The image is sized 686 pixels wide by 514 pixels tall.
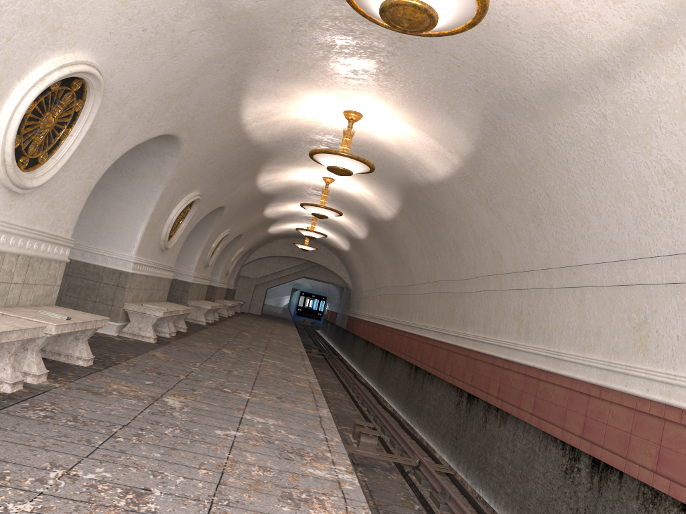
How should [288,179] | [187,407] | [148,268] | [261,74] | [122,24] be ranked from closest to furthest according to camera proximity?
[122,24]
[187,407]
[261,74]
[148,268]
[288,179]

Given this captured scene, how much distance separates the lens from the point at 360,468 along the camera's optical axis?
9043mm

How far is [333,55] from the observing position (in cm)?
683

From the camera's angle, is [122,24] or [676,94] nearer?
[676,94]

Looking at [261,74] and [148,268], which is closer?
[261,74]

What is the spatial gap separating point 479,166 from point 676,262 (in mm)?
3474

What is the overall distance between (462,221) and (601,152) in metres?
4.42

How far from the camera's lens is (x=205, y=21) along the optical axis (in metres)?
5.43

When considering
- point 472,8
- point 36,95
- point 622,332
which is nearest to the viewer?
point 472,8

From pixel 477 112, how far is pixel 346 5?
212cm

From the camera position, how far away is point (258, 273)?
28482 millimetres

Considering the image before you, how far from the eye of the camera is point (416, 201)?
451 inches

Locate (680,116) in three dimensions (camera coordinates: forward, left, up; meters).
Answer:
(4.39, -2.49, 1.04)

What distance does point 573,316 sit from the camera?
666 cm

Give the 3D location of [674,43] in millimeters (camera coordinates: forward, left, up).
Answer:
(4053, -2265, 1460)

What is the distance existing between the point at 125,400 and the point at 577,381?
4.53m

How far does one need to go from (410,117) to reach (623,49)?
12.9 feet

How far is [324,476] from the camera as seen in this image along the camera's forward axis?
13.3 ft

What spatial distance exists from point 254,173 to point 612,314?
26.9 ft

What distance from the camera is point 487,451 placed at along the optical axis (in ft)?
28.0

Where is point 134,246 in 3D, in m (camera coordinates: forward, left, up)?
(9.05, 3.18, 0.16)

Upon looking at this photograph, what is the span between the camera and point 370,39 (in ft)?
20.8

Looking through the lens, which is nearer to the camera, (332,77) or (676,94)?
(676,94)
